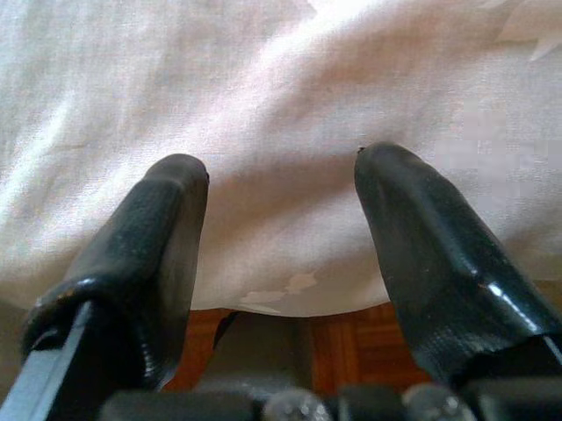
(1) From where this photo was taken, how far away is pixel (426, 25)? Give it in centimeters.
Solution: 11.0
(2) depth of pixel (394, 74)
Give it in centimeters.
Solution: 11.6
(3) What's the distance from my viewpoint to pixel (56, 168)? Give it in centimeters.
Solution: 13.6
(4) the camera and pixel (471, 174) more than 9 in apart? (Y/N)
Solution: N
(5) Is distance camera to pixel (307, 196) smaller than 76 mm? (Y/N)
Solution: N
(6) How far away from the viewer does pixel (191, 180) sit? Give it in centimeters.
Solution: 8.1
